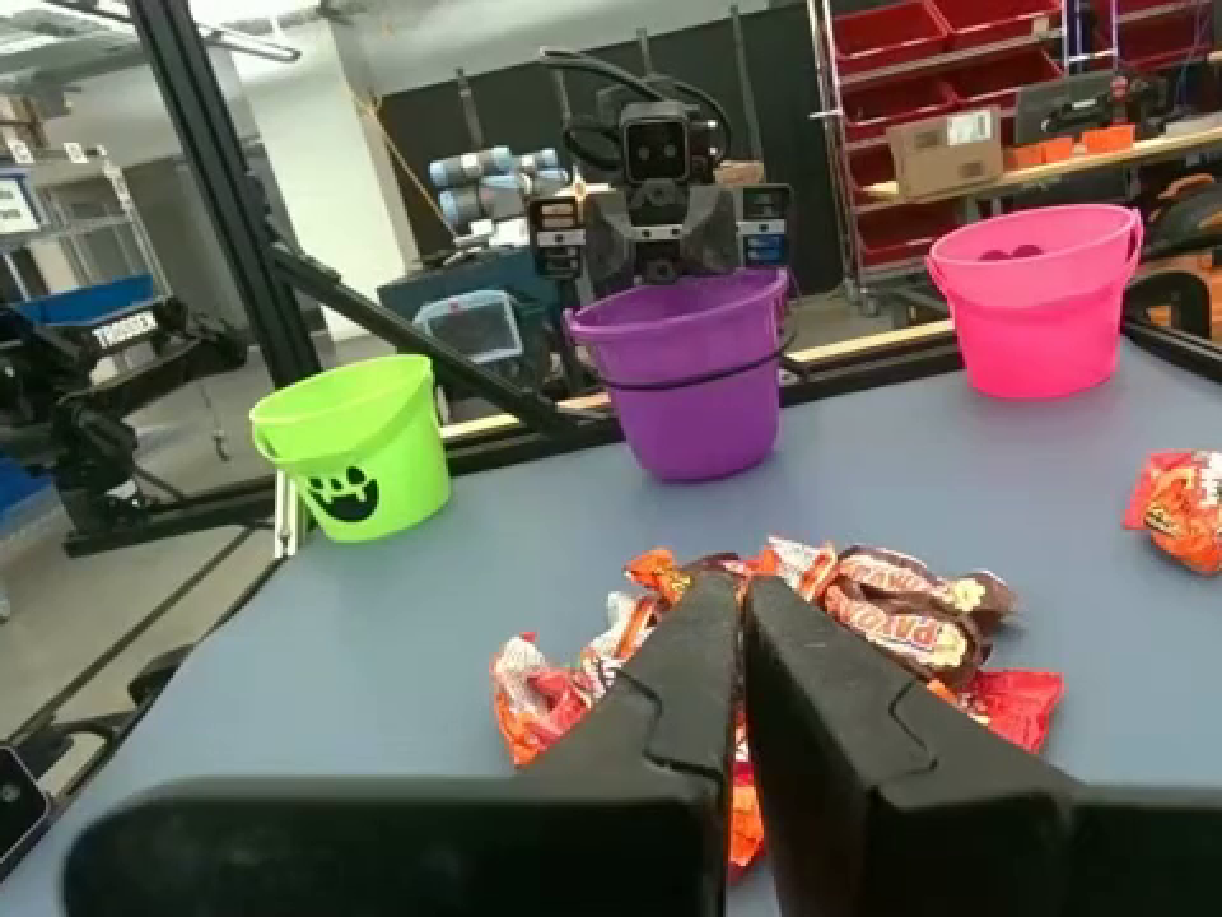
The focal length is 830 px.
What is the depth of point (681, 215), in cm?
56.8
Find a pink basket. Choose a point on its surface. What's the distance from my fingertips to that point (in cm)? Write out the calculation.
Where the fingertips would meet: pixel (748, 605), depth ≈ 10.9 cm
Pink basket: pixel (1032, 268), depth ≈ 58.0 cm
Ahead = object depth - fingertip depth = 58.0 - 10.9 = 47.1 cm
Right of the fingertips ≈ 24.7 cm
Down from the fingertips ≈ -15.7 cm
Straight-line distance = √(ahead² + right² + down²) = √(47.1² + 24.7² + (-15.7)²) = 55.5 cm
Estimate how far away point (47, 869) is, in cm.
36.6
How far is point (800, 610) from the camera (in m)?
0.09
